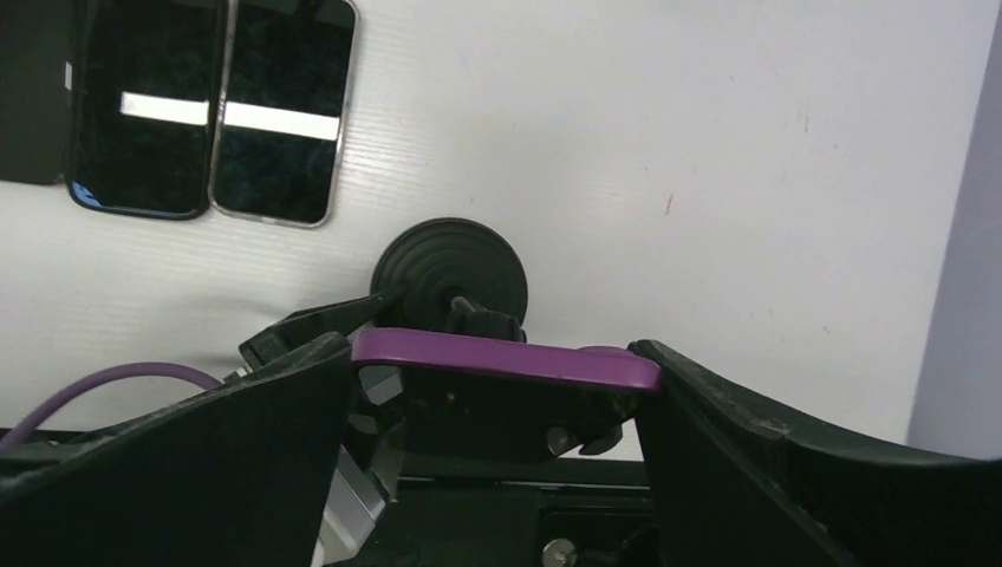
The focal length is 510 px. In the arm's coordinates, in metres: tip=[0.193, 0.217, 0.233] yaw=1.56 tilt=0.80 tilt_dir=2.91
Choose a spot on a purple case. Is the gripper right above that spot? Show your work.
Purple case: pixel (603, 366)
Where the gripper would land: (488, 343)
Error right in the image ≈ 0.015 m
Error up in the image ≈ 0.004 m
Image right, in the arm's axes = (cos(yaw), sin(yaw)) = (cos(1.56), sin(1.56)) = (0.011, 1.000)
Image up, in the arm's axes = (-sin(yaw), cos(yaw)) = (-1.000, 0.011)
Move = error right * image right + error up * image up = 0.015 * (0.011, 1.000) + 0.004 * (-1.000, 0.011) = (-0.004, 0.015) m
New position = tip + move = (0.193, 0.217) + (-0.004, 0.015) = (0.189, 0.232) m
Length of the move = sqrt((-0.004)^2 + 0.015^2) = 0.016 m
Lined up (within 0.02 m)? 0.016 < 0.02, so yes
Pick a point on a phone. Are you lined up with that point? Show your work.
Phone: pixel (286, 65)
Where the gripper would land: (488, 343)
Error right in the image ≈ -0.086 m
Error up in the image ≈ 0.136 m
Image right, in the arm's axes = (cos(yaw), sin(yaw)) = (cos(1.56), sin(1.56)) = (0.011, 1.000)
Image up, in the arm's axes = (-sin(yaw), cos(yaw)) = (-1.000, 0.011)
Move = error right * image right + error up * image up = -0.086 * (0.011, 1.000) + 0.136 * (-1.000, 0.011) = (-0.137, -0.085) m
New position = tip + move = (0.193, 0.217) + (-0.137, -0.085) = (0.056, 0.132) m
Length of the move = sqrt((-0.137)^2 + (-0.085)^2) = 0.161 m
Lined up (within 0.02 m)? 0.161 >= 0.02, so no
